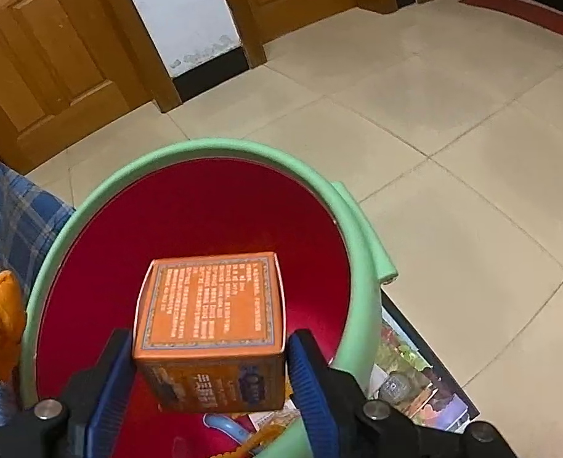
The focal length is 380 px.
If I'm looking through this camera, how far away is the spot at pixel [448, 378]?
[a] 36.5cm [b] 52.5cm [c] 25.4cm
[a]

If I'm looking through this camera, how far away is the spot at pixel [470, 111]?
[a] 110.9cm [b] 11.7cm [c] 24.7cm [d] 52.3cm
[a]

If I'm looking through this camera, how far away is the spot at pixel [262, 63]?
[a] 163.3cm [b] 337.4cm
[a]

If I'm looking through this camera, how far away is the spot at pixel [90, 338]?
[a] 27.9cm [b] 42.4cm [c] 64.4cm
[a]

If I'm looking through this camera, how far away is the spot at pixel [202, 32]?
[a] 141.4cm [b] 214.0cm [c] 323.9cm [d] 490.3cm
[a]

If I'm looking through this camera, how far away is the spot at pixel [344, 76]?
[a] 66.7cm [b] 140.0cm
[b]

